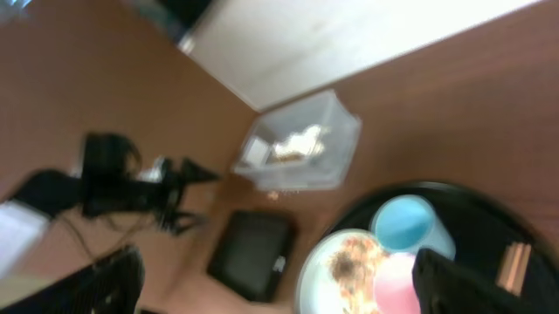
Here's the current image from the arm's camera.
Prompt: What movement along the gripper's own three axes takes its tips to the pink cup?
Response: 135 mm right, then 205 mm down, then 166 mm forward

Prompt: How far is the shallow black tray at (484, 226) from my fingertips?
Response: 374 mm

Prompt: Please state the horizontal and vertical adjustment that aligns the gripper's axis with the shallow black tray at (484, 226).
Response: 261 mm right, then 157 mm down

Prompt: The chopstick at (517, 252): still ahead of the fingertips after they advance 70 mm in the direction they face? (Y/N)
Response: Y

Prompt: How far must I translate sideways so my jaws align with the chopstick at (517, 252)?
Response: 270 mm right

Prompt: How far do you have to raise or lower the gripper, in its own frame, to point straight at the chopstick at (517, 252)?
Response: 159 mm down

